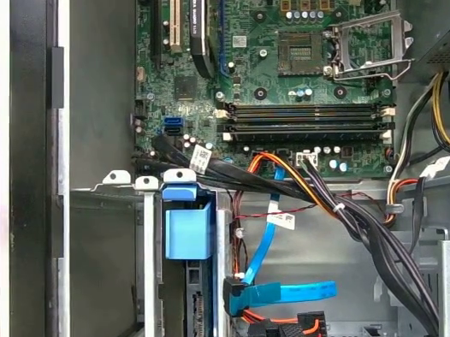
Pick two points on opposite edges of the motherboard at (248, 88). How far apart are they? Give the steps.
Actual size: about 24.5 cm
Opposite edges: (136, 88), (393, 88)
Size in the image = 393 - 136 = 257 px
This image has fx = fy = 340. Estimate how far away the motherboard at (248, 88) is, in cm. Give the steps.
Distance from the camera = focal length * actual size / size in the image = 340 * 24.5 / 257 = 32.4 cm
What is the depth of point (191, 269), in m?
0.19
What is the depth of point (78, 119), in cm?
22.1
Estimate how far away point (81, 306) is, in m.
0.22
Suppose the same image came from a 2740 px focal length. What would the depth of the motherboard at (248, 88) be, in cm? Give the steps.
Distance from the camera = focal length * actual size / size in the image = 2740 * 24.5 / 257 = 261.2 cm
